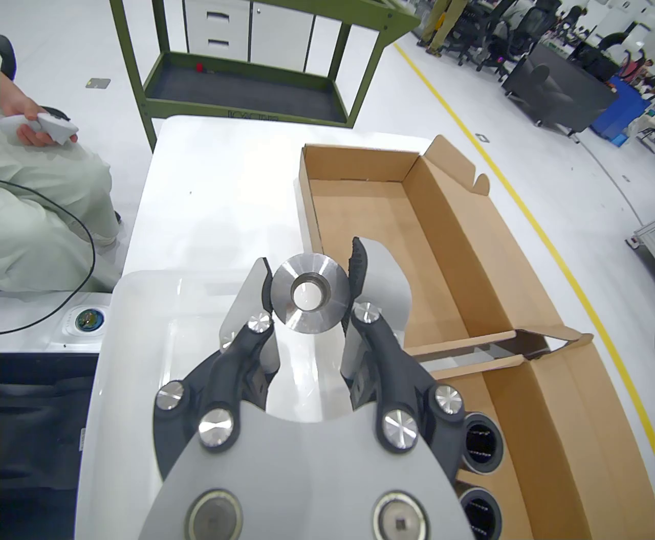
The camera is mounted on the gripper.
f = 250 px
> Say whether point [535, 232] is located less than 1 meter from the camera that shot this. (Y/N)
N
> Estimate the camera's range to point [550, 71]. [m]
2.45 meters
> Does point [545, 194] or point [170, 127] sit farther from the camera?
Point [545, 194]
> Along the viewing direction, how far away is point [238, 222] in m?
0.37 meters
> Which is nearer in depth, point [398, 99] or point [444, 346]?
Point [444, 346]
